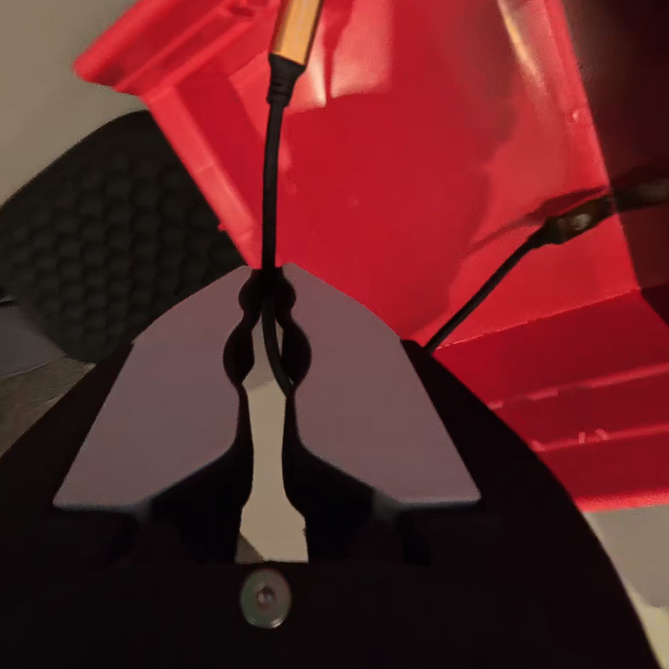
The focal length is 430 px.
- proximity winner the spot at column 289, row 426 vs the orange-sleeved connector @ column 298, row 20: The spot at column 289, row 426
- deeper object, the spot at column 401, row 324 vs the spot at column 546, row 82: The spot at column 401, row 324
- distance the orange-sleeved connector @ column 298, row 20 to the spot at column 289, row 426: 10 cm
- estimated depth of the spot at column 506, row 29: 18 cm
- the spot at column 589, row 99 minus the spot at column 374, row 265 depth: -6 cm
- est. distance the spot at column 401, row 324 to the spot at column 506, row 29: 15 cm
